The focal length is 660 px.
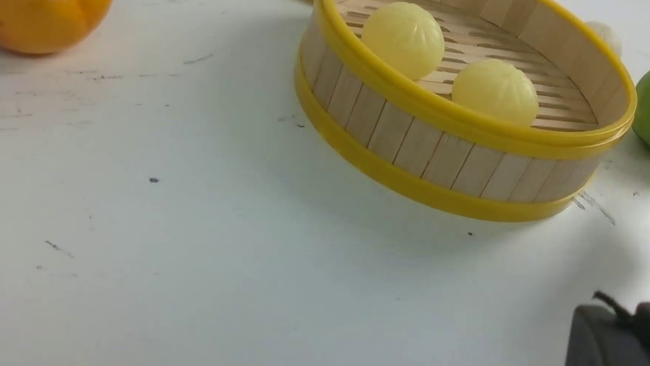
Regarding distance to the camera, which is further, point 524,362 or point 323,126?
point 323,126

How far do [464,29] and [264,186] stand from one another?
236mm

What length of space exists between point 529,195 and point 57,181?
0.255 meters

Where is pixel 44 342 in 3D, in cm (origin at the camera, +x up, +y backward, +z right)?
(-6.0, -26.0, -10.6)

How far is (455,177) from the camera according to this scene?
0.375 m

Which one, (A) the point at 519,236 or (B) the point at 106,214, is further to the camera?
(A) the point at 519,236

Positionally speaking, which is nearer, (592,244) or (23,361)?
(23,361)

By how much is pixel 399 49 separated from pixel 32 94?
0.209 m

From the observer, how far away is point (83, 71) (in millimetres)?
386

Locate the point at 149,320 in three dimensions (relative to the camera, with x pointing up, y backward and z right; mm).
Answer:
(-57, -279, -72)

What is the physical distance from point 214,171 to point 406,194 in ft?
0.364

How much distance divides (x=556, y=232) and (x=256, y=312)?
0.674 ft

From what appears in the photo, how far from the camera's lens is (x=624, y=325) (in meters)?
0.103

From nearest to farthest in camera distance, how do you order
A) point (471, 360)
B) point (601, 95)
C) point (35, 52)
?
1. point (471, 360)
2. point (35, 52)
3. point (601, 95)

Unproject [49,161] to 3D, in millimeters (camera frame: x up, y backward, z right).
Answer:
(10, -328, -131)

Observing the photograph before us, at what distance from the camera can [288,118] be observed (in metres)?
0.411

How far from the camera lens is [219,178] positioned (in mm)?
353

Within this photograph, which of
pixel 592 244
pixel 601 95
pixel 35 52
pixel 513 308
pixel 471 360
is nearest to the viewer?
pixel 471 360

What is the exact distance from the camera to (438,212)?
38.5 centimetres

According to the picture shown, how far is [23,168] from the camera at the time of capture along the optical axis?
0.320 m

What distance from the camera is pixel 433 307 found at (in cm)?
32.9

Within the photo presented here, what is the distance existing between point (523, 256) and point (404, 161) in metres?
0.088

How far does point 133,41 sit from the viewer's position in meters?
0.422
